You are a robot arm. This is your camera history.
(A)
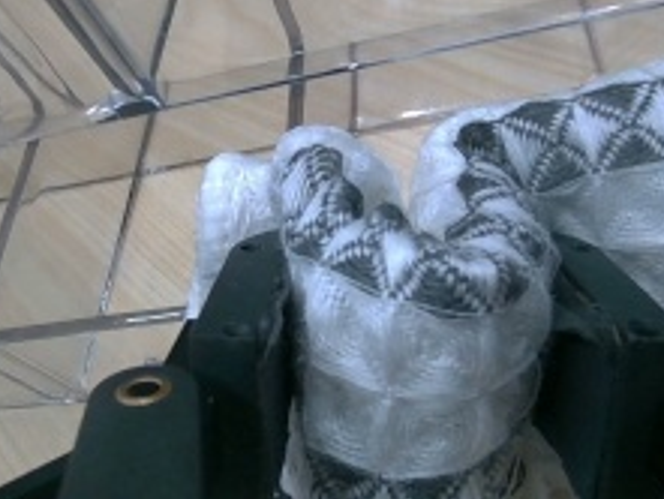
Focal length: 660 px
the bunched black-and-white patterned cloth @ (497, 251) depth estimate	6.9 centimeters
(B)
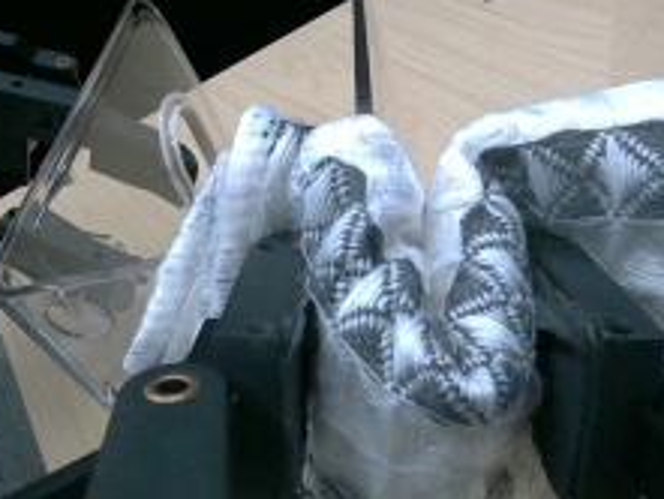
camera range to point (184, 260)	10.0 centimeters
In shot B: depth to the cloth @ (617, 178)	8.1 centimeters
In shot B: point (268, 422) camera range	6.7 centimeters
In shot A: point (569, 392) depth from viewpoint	7.5 centimeters
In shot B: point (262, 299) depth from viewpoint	7.2 centimeters
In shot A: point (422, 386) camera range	6.8 centimeters
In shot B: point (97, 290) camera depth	15.2 centimeters
